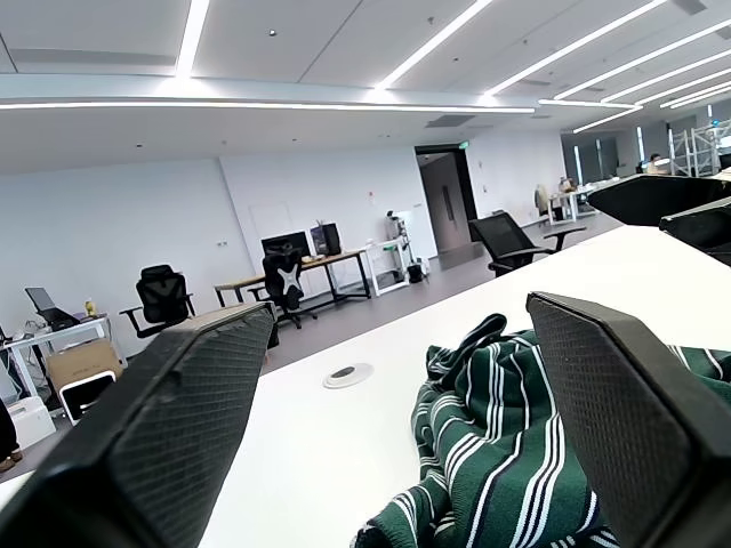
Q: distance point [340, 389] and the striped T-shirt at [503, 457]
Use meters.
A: 0.273 m
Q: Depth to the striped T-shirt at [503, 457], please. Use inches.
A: 7.9 in
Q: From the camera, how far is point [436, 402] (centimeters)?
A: 30.5 cm
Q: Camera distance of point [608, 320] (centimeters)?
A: 6.9 cm
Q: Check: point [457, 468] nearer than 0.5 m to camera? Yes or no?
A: Yes
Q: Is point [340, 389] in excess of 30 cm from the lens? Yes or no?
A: Yes
